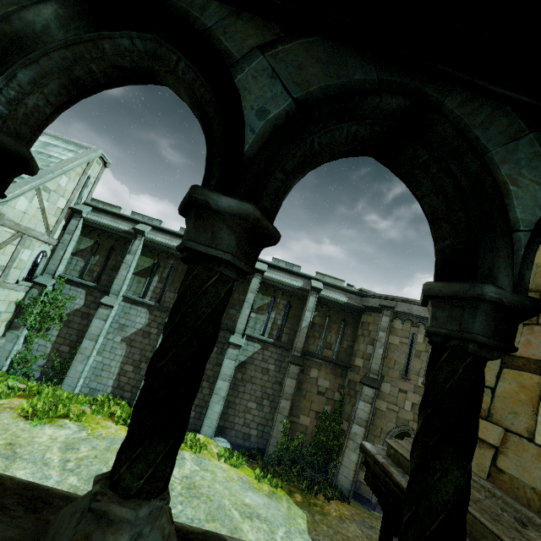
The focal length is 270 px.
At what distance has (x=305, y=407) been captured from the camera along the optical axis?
50.7ft

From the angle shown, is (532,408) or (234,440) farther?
(234,440)

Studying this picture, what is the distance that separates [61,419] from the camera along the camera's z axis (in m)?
11.2

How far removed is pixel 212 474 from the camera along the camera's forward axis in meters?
10.8

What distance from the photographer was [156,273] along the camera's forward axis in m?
16.2

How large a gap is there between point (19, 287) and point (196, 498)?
13.4m

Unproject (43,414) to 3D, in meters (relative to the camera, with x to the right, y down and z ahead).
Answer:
(-9.09, 5.77, 10.83)

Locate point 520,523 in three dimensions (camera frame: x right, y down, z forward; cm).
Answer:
(199, 202, 216)

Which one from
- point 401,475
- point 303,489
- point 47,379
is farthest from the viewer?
point 47,379

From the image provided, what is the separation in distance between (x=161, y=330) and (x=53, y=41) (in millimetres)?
16105

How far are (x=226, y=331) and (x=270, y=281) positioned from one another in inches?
157

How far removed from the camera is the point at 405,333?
1497 centimetres

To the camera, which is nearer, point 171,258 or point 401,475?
point 401,475

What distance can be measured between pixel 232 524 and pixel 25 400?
33.8 feet

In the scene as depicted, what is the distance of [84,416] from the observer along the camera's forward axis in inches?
470

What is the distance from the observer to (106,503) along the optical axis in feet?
2.41

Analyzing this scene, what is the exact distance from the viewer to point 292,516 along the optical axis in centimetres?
1027

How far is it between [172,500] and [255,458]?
20.0 ft

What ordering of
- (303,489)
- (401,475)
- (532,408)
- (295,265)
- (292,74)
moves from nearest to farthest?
(292,74)
(532,408)
(401,475)
(303,489)
(295,265)

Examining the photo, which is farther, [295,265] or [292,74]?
[295,265]

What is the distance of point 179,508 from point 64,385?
31.1ft

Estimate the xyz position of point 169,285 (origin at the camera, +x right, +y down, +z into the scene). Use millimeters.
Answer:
(-6016, 881, 16109)

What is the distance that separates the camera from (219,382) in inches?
579
